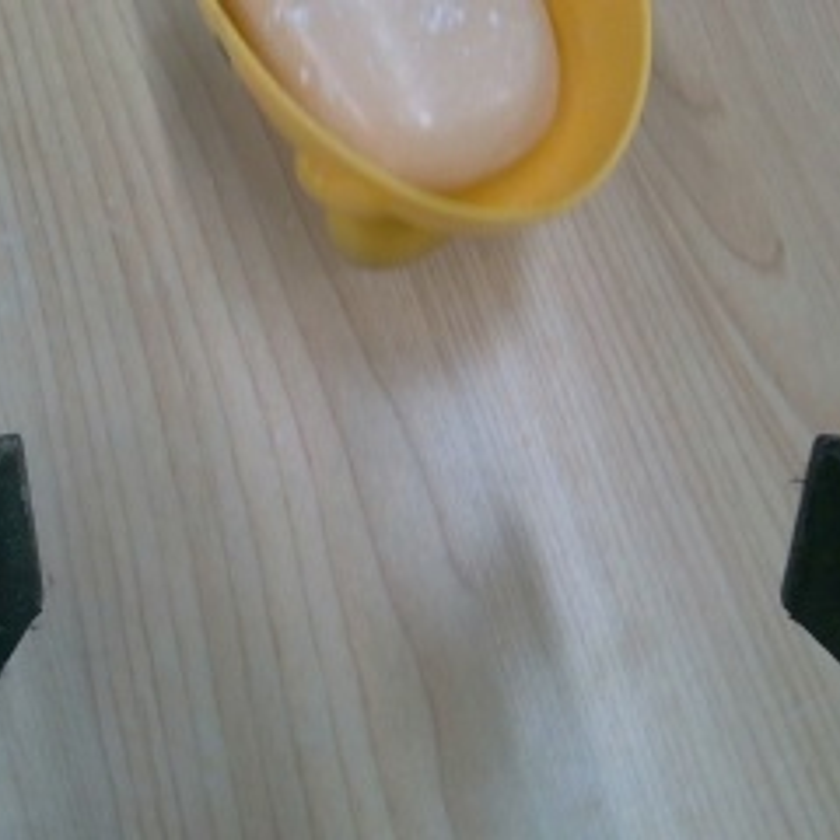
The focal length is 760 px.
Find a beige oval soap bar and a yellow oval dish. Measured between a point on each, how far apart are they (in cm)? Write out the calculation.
Beige oval soap bar: at (425, 75), depth ~ 13.3 cm
Yellow oval dish: at (379, 215), depth ~ 14.0 cm
Offset in the image plane ~ 2.4 cm
Depth offset = 14.0 - 13.3 = 0.7 cm
Distance = sqrt(offset in the image plane**2 + depth offset**2) = sqrt(2.4**2 + 0.7**2) = 2.5 cm
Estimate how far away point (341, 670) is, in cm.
16.0
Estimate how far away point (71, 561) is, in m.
0.164
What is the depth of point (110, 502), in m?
0.167
